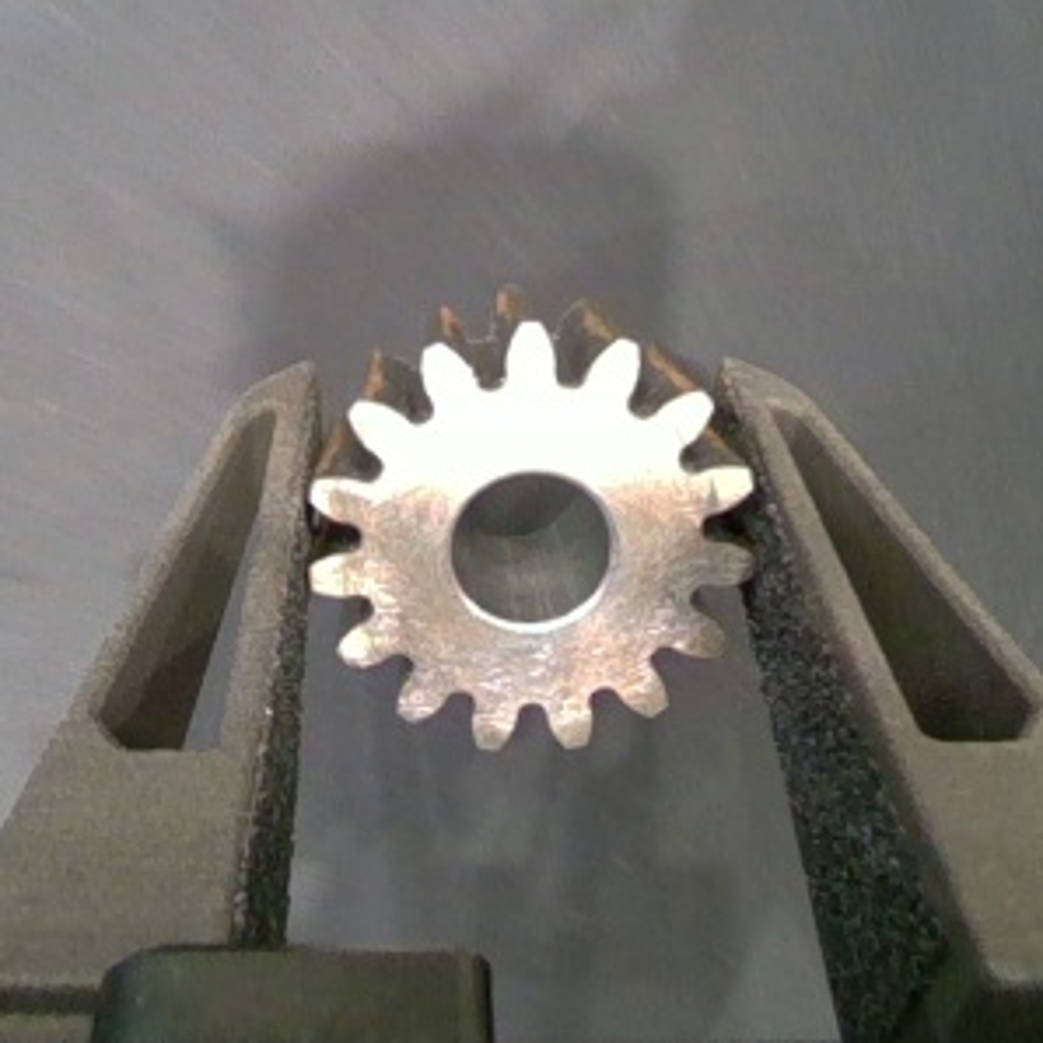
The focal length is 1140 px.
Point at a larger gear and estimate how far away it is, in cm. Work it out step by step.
Location: (537, 554)
Opposite edges: (435, 712), (636, 344)
Size in the image = sqrt((636 - 435)^2 + (712 - 344)^2) = 419 px
True size ≈ 4.1 cm
Distance = focal length * true size / size in the image = 1140 * 4.1 / 419 = 11.2 cm
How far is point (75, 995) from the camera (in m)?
0.062
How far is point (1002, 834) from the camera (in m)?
0.069
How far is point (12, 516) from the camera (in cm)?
16.1
